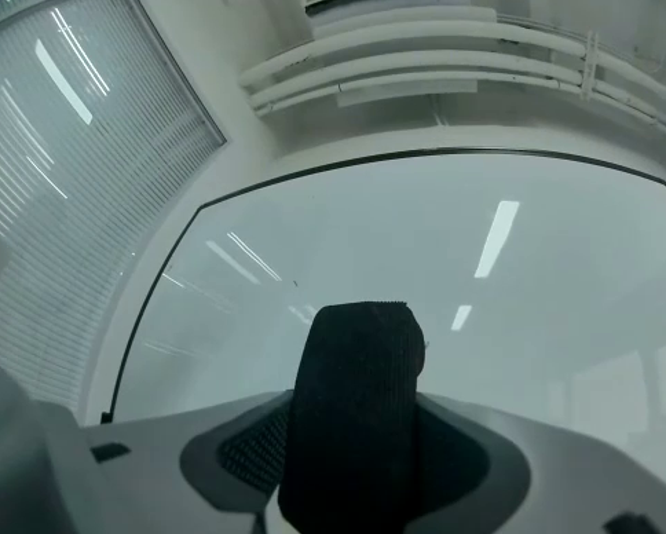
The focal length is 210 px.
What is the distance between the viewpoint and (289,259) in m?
0.285

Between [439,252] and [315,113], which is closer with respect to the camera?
[439,252]

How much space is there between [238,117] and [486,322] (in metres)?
1.529

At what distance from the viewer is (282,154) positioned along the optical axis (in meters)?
1.405

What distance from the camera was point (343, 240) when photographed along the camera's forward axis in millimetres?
270

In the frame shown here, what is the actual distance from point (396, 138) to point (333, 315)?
122.8 centimetres

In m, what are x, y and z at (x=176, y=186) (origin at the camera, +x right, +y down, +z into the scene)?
(-0.693, -0.368, 0.803)

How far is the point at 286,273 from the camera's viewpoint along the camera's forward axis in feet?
0.892

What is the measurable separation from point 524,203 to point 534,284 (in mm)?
127

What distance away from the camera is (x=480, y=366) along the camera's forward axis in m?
0.136

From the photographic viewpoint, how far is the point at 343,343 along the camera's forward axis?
0.315 feet

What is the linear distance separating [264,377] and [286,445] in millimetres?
144

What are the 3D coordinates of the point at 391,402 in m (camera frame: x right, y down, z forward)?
(0.024, 0.056, 0.073)

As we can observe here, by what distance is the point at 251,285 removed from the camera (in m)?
0.285

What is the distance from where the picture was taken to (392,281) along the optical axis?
0.692 feet

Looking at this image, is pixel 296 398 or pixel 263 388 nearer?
pixel 296 398

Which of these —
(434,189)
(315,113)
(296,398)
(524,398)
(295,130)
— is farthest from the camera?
(295,130)

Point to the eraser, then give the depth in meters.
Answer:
(357, 427), 0.070 meters
